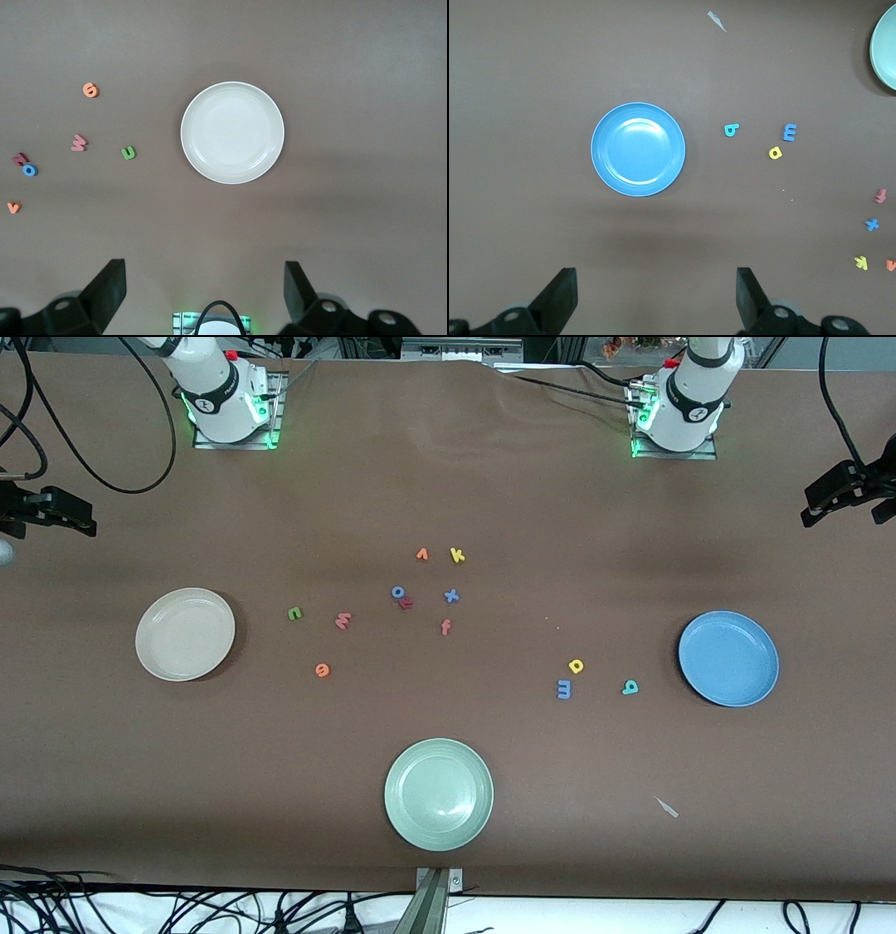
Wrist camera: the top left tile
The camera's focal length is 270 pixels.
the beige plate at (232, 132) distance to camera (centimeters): 53.6
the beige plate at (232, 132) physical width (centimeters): 20.0
